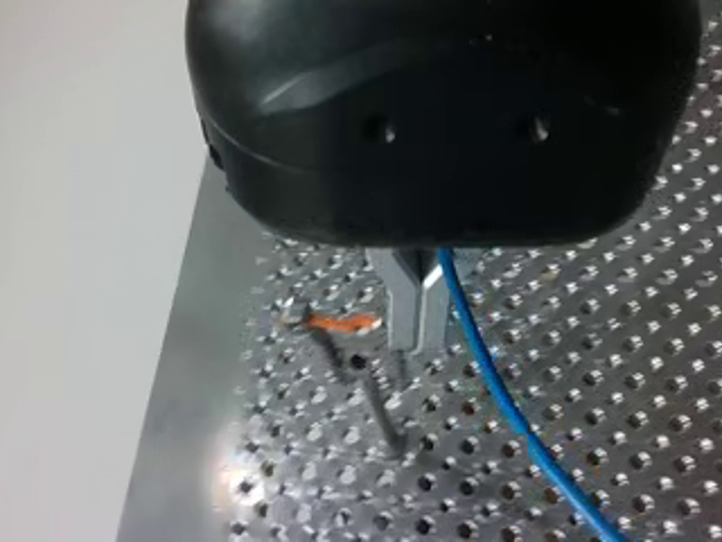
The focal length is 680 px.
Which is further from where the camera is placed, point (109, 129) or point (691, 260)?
point (109, 129)

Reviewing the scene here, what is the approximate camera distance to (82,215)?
1.431 feet

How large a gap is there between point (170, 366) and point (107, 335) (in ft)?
0.151

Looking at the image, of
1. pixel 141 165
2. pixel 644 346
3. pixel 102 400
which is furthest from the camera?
pixel 141 165

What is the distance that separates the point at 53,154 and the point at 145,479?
9.27 inches

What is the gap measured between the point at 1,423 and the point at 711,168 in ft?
1.385

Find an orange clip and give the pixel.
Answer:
(335, 324)

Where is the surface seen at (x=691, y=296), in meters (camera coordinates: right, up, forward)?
(0.173, -0.014, 0.360)

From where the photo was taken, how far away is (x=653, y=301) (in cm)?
36.2

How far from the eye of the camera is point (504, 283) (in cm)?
37.6

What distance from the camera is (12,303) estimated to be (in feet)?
1.347

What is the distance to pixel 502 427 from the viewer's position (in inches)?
13.42

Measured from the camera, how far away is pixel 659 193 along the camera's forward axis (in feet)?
1.278

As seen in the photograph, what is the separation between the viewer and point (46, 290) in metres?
0.412

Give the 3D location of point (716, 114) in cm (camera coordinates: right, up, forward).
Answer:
(21.0, 9.3, 40.9)

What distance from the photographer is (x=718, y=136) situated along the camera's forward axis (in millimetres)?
402

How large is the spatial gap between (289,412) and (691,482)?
197 mm

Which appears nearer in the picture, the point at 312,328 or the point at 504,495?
the point at 504,495
